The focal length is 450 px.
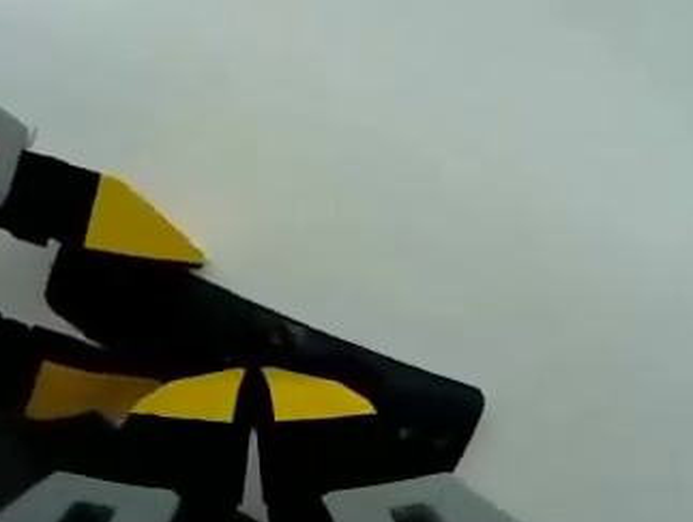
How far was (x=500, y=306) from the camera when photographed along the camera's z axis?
0.479 feet

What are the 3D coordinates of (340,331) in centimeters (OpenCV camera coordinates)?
(-0.2, 2.3, 14.8)

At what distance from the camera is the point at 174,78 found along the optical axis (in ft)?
0.519

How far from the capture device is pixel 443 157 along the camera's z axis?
0.493ft

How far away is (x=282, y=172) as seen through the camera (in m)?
0.153

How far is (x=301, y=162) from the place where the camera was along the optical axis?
0.153 meters

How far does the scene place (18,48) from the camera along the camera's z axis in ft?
0.543

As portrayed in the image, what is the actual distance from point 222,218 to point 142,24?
97mm

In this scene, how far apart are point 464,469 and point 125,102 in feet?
0.621

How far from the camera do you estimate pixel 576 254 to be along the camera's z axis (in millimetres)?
146

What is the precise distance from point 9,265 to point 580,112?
0.238 meters

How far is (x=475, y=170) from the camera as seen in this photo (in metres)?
0.150

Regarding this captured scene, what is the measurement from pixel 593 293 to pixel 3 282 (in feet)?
0.761

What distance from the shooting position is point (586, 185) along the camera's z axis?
5.79 inches

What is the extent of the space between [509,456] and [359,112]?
0.437ft

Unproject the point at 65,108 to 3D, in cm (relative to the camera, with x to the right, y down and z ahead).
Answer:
(-12.1, -6.3, 16.0)

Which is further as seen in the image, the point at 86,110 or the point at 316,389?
the point at 86,110

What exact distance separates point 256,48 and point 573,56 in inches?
5.02

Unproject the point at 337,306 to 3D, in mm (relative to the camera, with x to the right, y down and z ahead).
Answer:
(-3, 15, 149)

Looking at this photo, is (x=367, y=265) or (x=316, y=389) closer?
(x=316, y=389)
